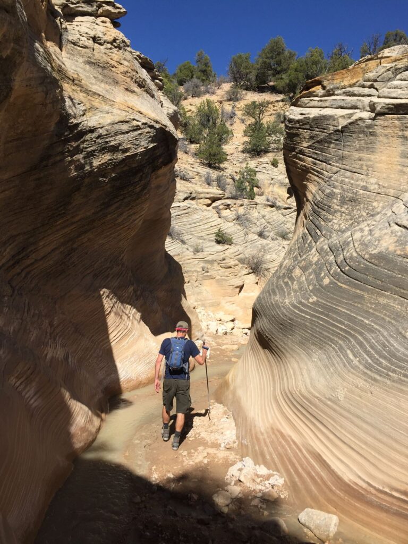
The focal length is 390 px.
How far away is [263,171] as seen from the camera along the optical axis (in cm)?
1850

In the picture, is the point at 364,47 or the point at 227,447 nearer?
the point at 227,447

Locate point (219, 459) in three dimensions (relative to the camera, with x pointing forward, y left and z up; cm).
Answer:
(372, -15, -181)

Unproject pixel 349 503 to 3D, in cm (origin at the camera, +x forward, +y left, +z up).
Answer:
(279, -105, -167)

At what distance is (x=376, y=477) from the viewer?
2717 mm

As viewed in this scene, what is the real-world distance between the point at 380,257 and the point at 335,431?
1.47 meters

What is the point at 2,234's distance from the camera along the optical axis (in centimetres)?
401

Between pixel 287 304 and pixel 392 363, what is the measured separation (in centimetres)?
133

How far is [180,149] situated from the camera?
60.0ft

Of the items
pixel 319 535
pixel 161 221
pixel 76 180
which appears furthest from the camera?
pixel 161 221

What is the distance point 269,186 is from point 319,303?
14834 mm

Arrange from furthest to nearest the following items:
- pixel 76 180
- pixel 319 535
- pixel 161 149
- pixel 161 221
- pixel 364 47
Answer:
pixel 364 47 > pixel 161 221 > pixel 161 149 > pixel 76 180 > pixel 319 535

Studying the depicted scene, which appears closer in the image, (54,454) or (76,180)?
(54,454)

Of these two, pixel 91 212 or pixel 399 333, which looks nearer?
pixel 399 333

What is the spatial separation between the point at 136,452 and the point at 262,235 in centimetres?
1071

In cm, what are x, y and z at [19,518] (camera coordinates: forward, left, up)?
(274, 131, -175)

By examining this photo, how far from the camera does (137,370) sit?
6285 mm

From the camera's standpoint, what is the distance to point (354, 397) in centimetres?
299

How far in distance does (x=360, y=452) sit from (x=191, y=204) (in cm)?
1025

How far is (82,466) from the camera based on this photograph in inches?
152

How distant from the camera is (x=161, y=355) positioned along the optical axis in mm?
4332

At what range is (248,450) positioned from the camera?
3725mm

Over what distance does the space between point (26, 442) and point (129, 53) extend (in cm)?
533
